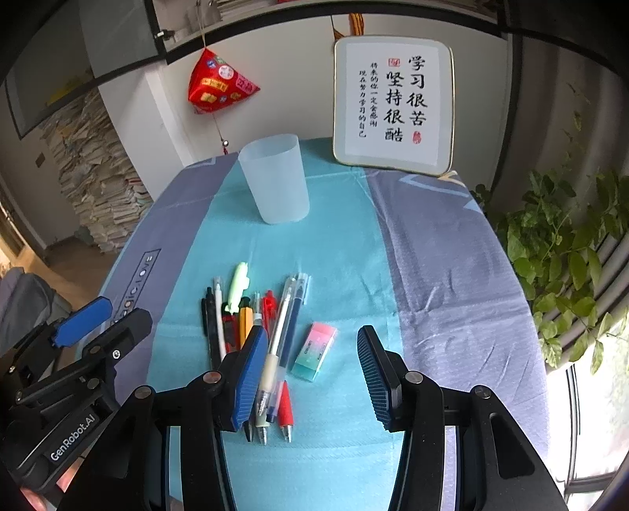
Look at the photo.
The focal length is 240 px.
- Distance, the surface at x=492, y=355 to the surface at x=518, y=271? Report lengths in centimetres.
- I'd say 29.0 cm.
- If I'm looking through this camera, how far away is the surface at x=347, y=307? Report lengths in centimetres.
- The depth is 21.3 cm.
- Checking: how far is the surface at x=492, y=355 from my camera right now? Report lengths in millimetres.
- I'd estimate 156 mm.
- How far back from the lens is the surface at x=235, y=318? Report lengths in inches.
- The depth is 8.4 in.
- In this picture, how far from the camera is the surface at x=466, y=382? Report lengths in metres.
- It's roughly 0.149 m from the lens.
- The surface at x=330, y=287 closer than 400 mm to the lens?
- yes
